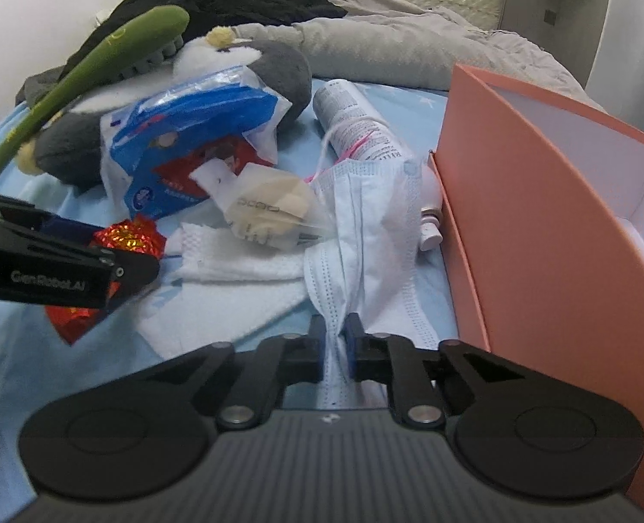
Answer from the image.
* **the spot at [558, 216] → the white printed tube at [353, 121] length:** 0.204 metres
* **viewer distance to the white printed tube at [353, 121]:** 0.257 metres
* **camera-to-spot at [596, 353] distance:** 0.066 metres
* **the white towel at [241, 263] vs the open pink box at [556, 220] closest:** the open pink box
* **the open pink box at [556, 220] distance from the pale blue mask at [370, 255]:** 0.092 metres
* **farther object (the spot at [187, 110] | the spot at [464, 327]):** the spot at [187, 110]
* **the spot at [465, 404]/the pale blue mask at [370, 255] farther from lens:** the pale blue mask at [370, 255]
* **depth to the spot at [558, 216]:** 0.093 metres
